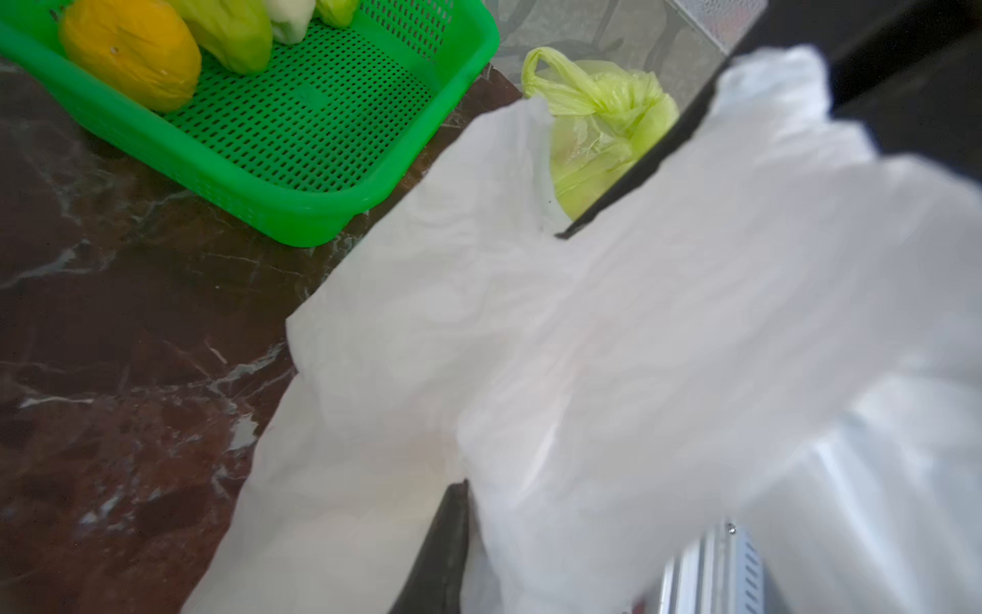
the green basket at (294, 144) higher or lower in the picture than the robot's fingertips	higher
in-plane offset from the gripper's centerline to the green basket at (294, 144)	left: 18.0 centimetres and up: 6.9 centimetres
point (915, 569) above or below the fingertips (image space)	below
